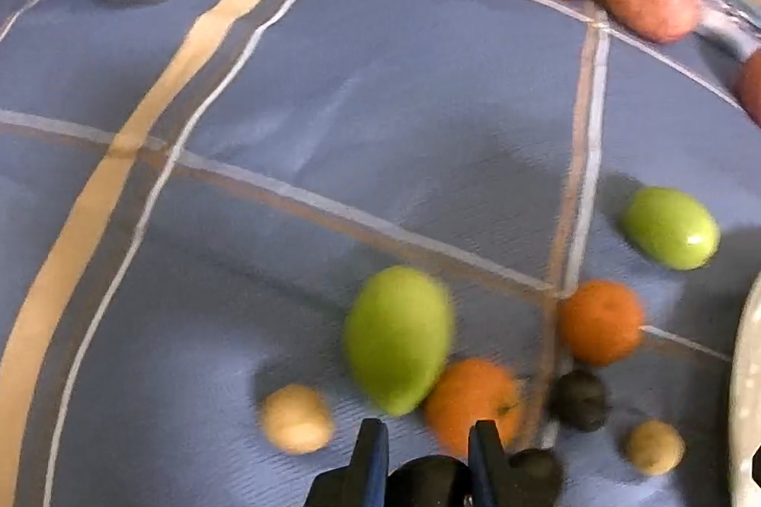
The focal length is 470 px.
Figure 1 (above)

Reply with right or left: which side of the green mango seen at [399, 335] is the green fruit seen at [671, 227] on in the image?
right
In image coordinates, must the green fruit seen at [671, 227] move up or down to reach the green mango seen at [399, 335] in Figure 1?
down
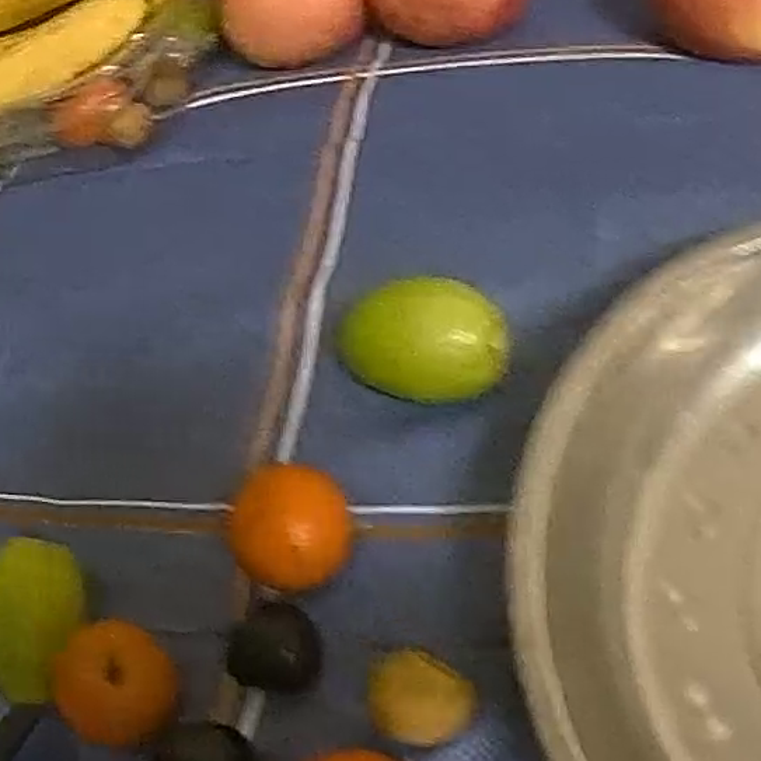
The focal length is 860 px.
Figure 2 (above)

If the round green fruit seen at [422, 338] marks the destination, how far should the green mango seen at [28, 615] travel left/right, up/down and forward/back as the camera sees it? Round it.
right: 12cm, up: 8cm, forward: 2cm
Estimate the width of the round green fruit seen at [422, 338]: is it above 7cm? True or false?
false
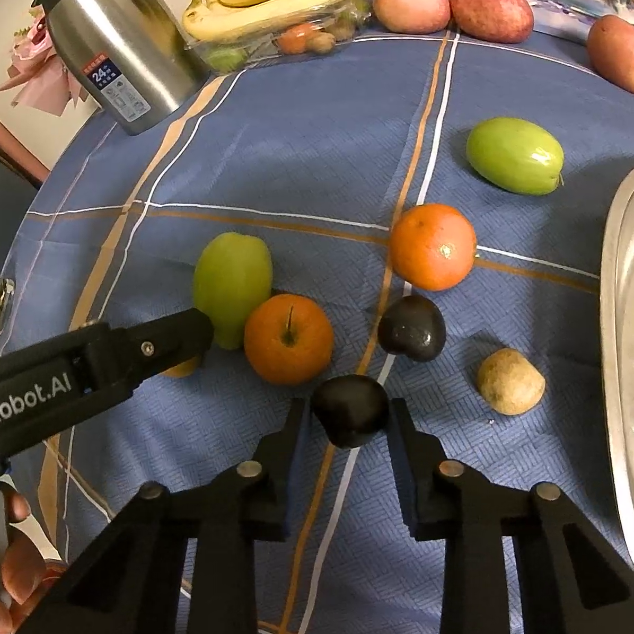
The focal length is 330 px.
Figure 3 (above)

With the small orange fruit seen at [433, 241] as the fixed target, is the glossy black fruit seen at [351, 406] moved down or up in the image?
up
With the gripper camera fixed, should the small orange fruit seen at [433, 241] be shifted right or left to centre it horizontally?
left
